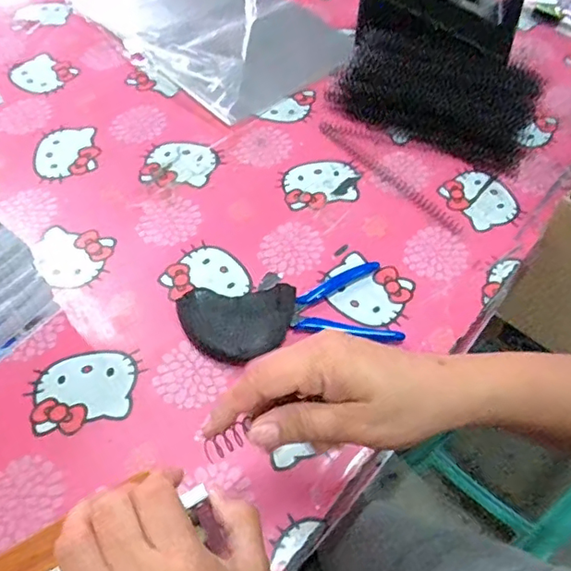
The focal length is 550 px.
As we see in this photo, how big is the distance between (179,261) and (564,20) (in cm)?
64.7

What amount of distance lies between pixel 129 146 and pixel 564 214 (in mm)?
471

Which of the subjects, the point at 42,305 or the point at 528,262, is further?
the point at 528,262

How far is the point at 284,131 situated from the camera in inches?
25.78

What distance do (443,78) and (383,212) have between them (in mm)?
201

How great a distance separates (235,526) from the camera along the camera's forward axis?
27.9cm

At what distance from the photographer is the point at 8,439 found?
1.438 feet

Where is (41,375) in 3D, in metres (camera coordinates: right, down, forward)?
(-0.210, 0.077, 0.472)

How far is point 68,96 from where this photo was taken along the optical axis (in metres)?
0.688

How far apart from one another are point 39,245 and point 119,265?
0.286 feet

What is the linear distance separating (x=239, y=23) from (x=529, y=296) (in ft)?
1.752

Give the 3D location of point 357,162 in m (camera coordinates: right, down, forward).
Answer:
(0.081, -0.140, 0.625)

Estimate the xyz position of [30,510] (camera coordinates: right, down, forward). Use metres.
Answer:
(-0.191, 0.168, 0.411)

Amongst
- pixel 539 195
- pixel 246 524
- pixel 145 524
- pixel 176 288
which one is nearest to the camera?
pixel 145 524

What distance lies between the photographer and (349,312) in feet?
1.693

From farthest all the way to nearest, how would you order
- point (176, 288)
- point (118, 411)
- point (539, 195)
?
1. point (539, 195)
2. point (176, 288)
3. point (118, 411)

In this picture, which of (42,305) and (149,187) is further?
(149,187)

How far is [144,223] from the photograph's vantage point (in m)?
0.571

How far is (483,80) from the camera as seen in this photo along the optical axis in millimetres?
669

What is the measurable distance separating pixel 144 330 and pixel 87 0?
590 millimetres

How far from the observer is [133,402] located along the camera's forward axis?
0.459 meters

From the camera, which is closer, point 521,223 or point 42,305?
point 42,305

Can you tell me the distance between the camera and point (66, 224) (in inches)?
22.32
